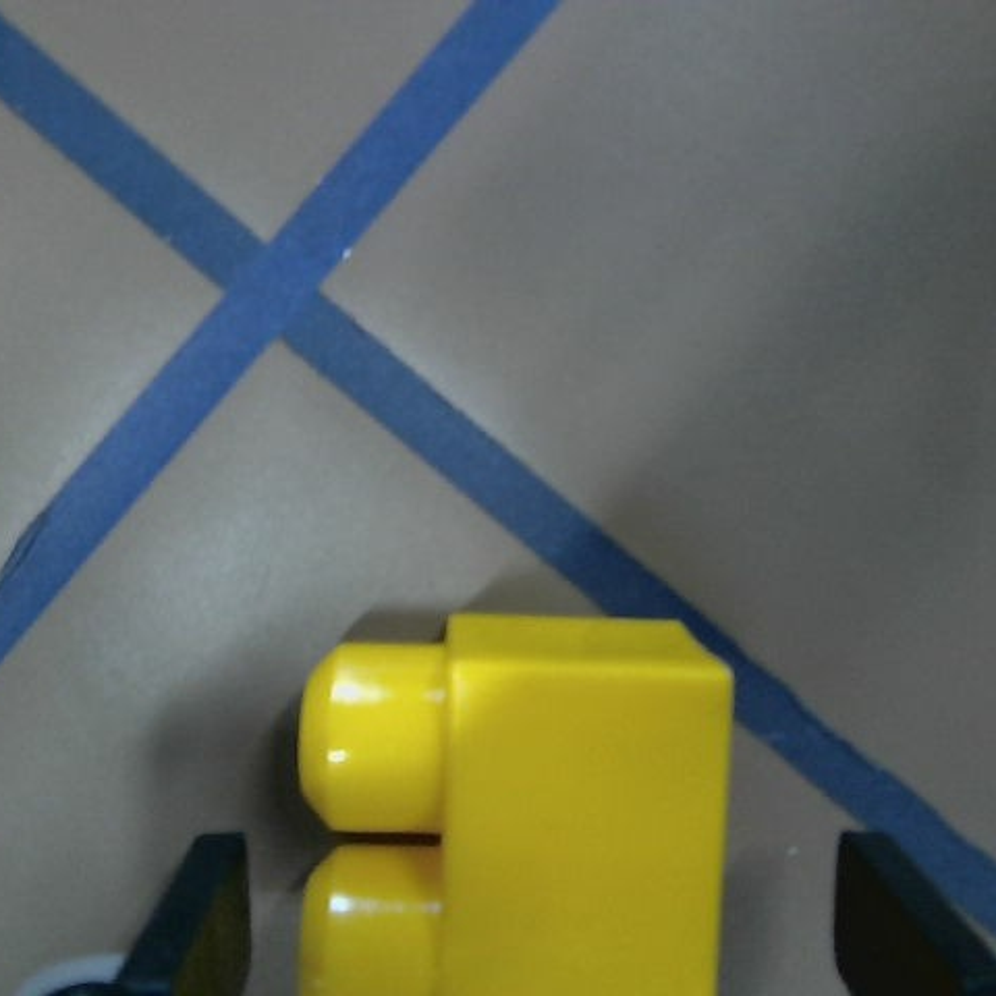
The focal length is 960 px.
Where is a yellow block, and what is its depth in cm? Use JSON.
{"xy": [552, 810], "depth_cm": 13.0}
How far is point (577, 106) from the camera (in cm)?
15.5
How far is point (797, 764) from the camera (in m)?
0.165
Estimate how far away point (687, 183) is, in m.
0.157
